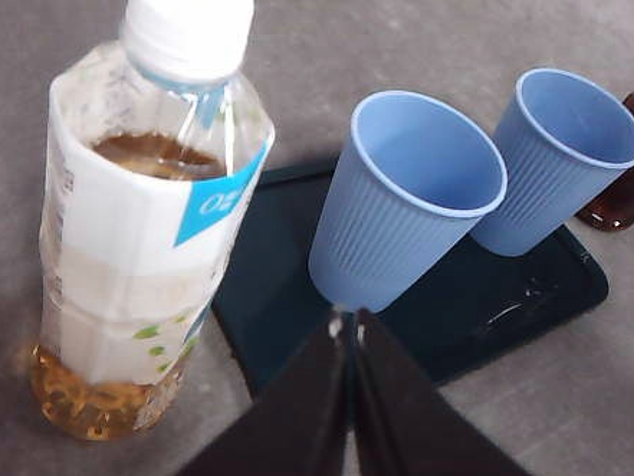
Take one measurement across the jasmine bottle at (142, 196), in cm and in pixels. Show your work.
True size ≈ 6.1 cm
Edges: (43, 190), (247, 204)
Size in the image = sqrt((247 - 43)^2 + (204 - 190)^2) = 204 px
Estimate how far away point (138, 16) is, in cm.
15.8
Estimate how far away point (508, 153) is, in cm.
38.9
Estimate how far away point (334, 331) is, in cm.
11.0
